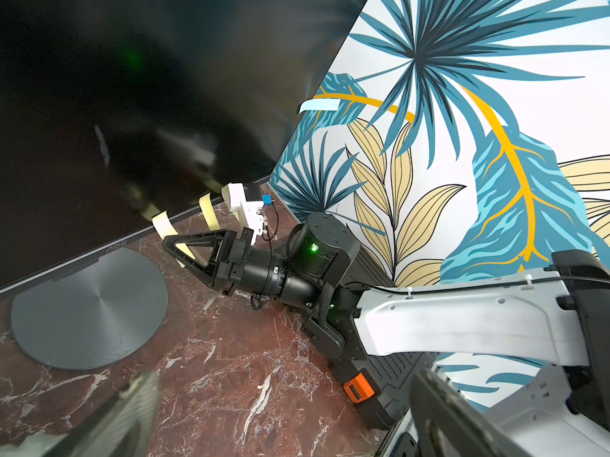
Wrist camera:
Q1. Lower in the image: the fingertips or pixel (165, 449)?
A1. pixel (165, 449)

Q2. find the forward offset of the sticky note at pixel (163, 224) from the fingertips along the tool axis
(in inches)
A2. approximately 9.7 inches

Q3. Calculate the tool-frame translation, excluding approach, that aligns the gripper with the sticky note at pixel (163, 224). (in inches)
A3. left: 6.1 inches and down: 2.3 inches

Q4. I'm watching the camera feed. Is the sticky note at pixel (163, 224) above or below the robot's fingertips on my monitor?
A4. above

